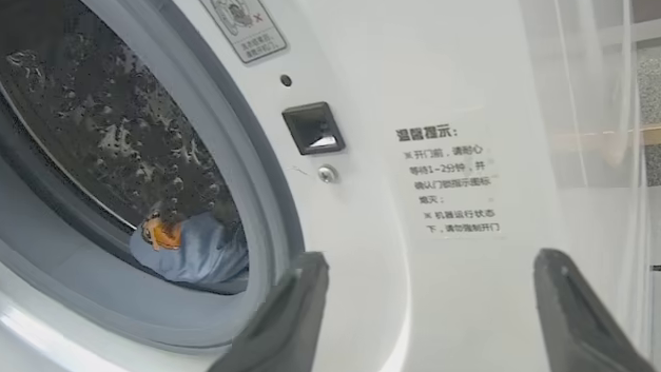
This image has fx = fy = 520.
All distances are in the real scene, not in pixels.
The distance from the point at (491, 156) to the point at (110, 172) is 39.4 centimetres.
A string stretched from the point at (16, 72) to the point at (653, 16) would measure 95.7 centimetres.
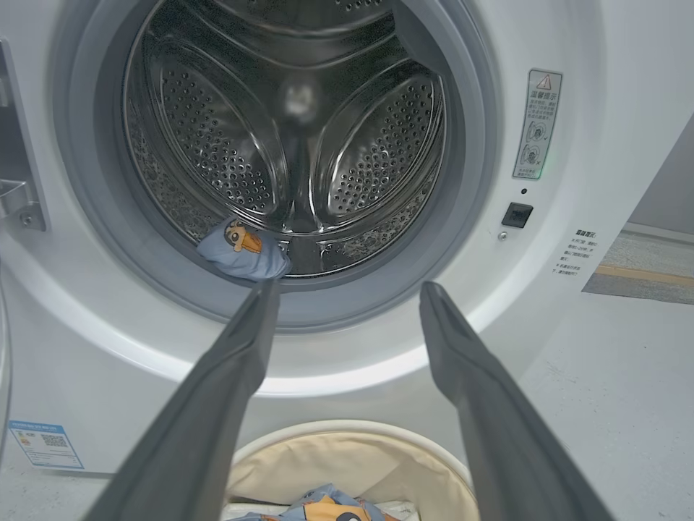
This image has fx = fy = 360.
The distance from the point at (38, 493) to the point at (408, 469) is 49.6 centimetres.
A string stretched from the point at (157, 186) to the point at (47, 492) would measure 46.6 centimetres.
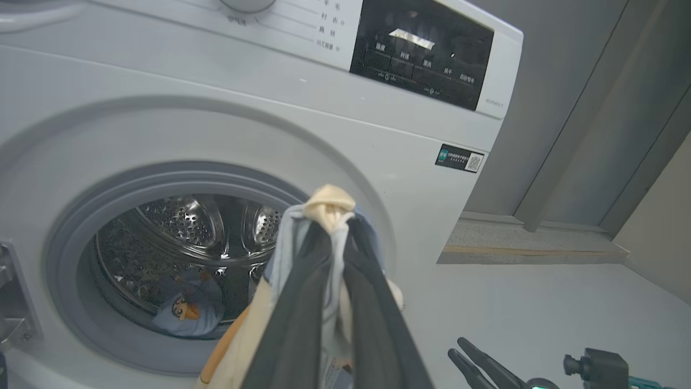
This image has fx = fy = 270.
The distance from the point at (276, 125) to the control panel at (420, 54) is 16.6 centimetres.
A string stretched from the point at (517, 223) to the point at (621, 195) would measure 82.6 centimetres.
